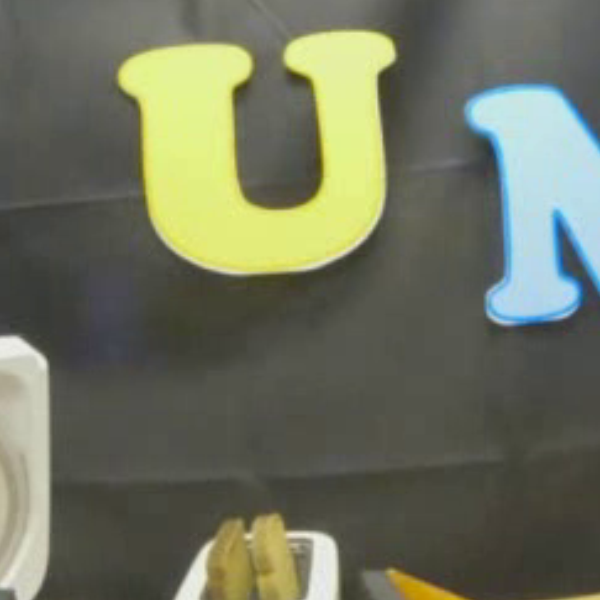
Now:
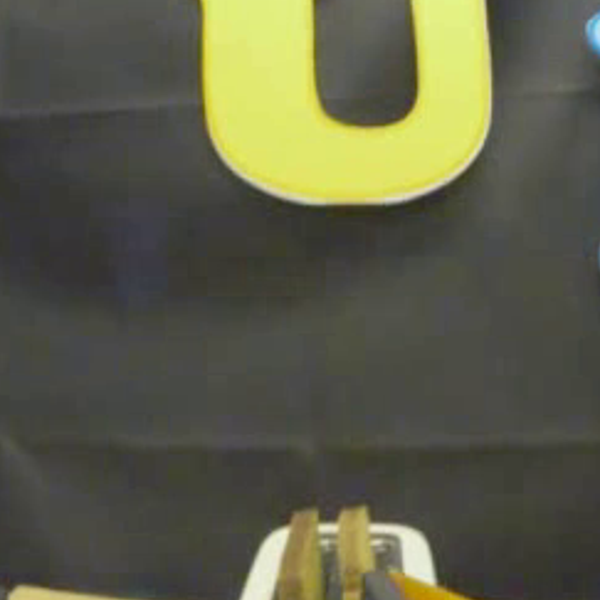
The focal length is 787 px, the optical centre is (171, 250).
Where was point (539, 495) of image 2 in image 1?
[450, 509]
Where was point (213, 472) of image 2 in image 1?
[170, 502]
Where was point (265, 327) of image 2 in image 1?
[205, 377]
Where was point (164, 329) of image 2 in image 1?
[121, 382]
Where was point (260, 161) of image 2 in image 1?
[193, 241]
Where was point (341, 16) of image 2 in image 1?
[257, 113]
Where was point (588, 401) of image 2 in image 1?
[486, 427]
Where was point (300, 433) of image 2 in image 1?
[241, 466]
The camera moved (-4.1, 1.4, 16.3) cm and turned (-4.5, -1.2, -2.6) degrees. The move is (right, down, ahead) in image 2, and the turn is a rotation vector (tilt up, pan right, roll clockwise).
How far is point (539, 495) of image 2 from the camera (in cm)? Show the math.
Same point in image 1: (450, 509)
Lens distortion: too large to triangulate
Estimated depth ~ 71.8 cm
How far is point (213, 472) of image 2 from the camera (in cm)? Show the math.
Same point in image 1: (170, 502)
Lens distortion: too large to triangulate
Estimated depth ~ 82.1 cm
